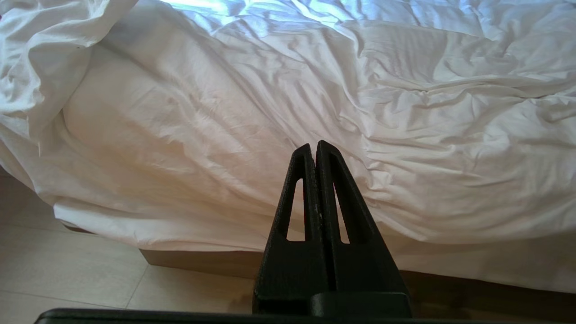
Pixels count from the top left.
Q: From pixel (x=46, y=242), how far is the overhanging duvet near (x=315, y=90)? Tell me briefly.
A: Roughly 99.7 centimetres in a straight line.
Q: Which one is less deep in the scene, pixel (x=450, y=59) or pixel (x=46, y=242)? Answer in a sentence.
A: Pixel (x=450, y=59) is closer.
Q: camera to the overhanging duvet near (x=315, y=90) distance pls
Tell me briefly.
A: Roughly 44.3 centimetres.
Q: Of pixel (x=191, y=237) and pixel (x=524, y=247), which one is farther from the camera? Answer in a sentence.
A: Pixel (x=191, y=237) is further away.
Q: Is pixel (x=183, y=204) more than 29 centimetres from where the picture was taken? True or false?
A: true
Q: distance camera pixel (x=413, y=70)
Tell me briefly.
A: Around 50.2 centimetres.
Q: Estimate the camera's range to pixel (x=23, y=28). Tell me briefly.
A: Looks like 42.9 centimetres.
